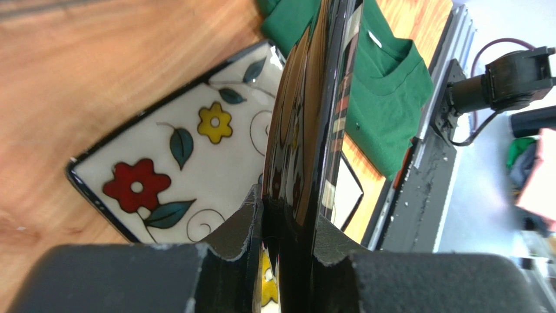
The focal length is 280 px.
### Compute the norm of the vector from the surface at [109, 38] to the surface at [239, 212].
Approx. 19.3 centimetres

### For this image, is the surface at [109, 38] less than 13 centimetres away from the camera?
Nope

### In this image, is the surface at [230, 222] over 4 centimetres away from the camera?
Yep

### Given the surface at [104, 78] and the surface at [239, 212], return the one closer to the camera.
The surface at [239, 212]

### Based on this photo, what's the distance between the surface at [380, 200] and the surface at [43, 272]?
Approx. 40.3 centimetres

